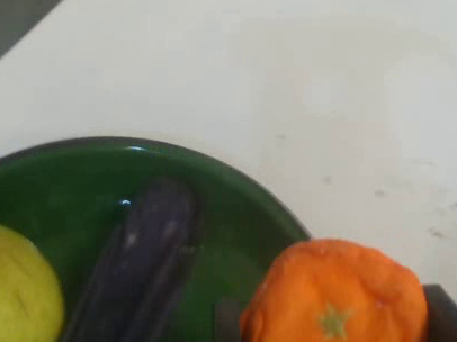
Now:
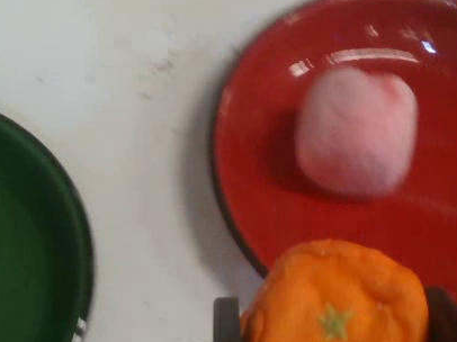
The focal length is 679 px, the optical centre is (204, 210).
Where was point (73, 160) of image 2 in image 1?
hidden
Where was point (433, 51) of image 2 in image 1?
out of view
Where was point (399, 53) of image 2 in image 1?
out of view
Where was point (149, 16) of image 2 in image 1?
out of view
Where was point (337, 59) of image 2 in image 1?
out of view
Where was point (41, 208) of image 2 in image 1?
hidden
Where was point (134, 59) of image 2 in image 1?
[435, 187]
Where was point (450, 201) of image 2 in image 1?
out of view
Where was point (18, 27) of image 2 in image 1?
[319, 119]
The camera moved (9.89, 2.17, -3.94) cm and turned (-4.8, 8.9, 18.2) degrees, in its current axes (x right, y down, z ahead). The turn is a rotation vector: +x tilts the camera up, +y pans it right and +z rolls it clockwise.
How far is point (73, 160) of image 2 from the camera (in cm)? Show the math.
Match in image 1: hidden, so can't triangulate
Depth ≈ 40.1 cm
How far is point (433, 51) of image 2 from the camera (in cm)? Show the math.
Match in image 1: out of view, so can't triangulate
Depth ≈ 45.1 cm
